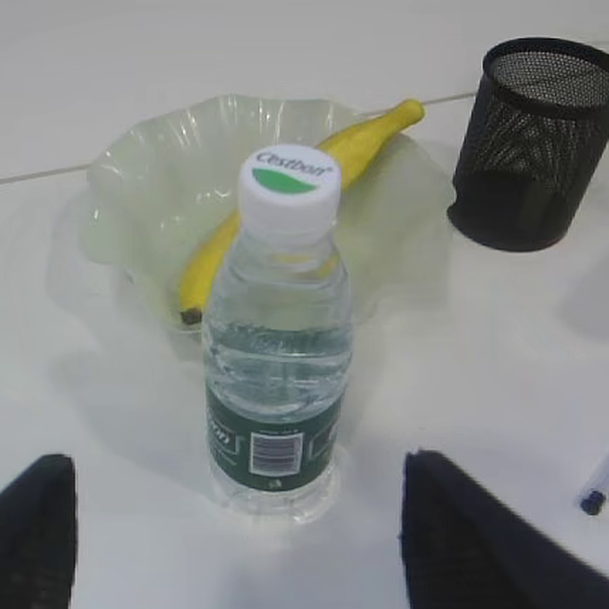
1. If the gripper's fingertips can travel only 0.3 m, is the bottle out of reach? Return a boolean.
false
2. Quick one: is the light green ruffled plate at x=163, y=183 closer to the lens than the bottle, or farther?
farther
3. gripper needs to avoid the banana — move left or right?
left
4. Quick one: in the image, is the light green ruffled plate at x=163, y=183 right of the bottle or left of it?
left
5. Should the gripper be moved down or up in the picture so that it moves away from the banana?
down
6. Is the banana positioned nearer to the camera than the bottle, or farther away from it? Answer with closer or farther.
farther
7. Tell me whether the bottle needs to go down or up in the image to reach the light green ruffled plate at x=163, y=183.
up
